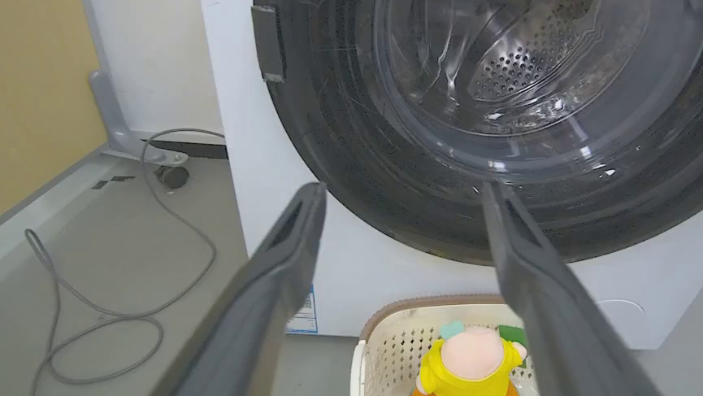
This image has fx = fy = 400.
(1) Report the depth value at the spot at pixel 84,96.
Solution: 956 millimeters
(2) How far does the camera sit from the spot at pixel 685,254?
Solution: 443 millimeters
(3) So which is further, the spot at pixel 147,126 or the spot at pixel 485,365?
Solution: The spot at pixel 147,126
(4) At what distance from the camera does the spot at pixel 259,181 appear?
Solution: 468 millimeters
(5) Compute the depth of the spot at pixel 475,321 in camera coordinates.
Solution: 517 millimeters
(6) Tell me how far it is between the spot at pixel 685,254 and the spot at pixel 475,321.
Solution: 278 millimeters
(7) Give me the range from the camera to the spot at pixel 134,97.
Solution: 1043 millimeters
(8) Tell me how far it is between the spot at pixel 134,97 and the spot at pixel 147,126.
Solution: 80 millimeters
